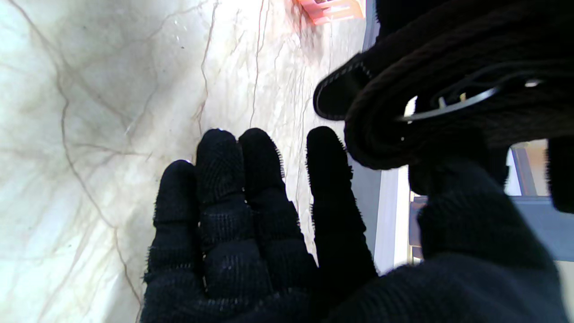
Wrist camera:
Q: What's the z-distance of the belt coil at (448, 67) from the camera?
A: I'd say 0.091 meters.
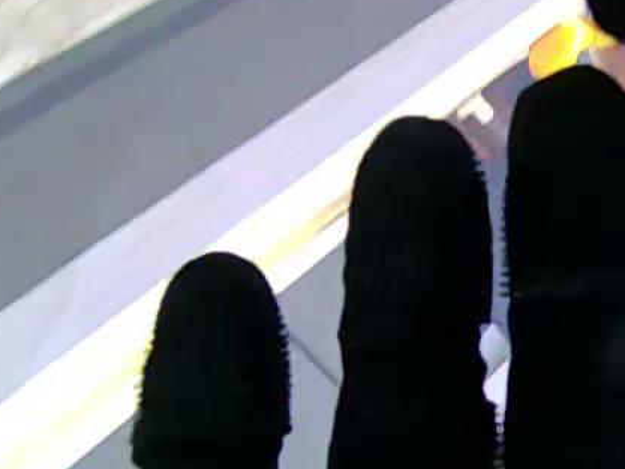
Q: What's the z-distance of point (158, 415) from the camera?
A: I'd say 0.118 meters.
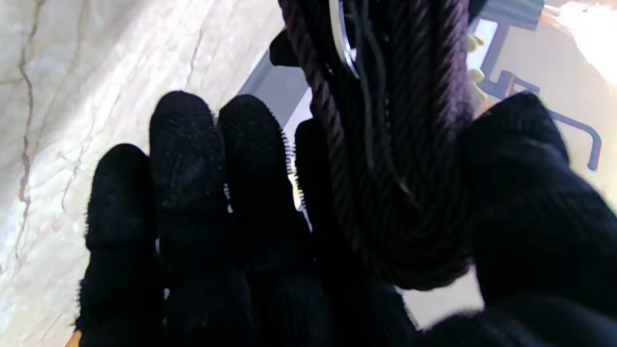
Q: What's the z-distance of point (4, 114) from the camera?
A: I'd say 0.175 meters.
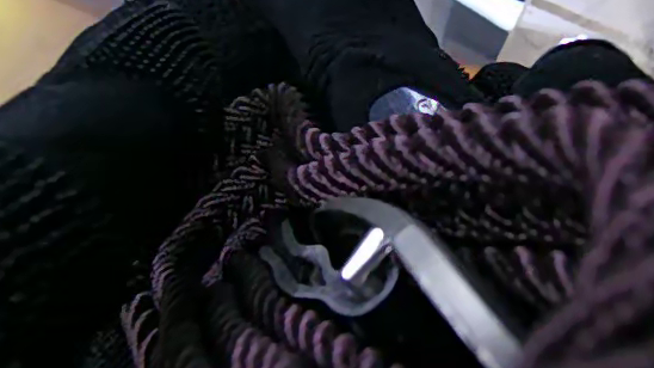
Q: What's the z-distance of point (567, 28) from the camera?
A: I'd say 0.572 meters.
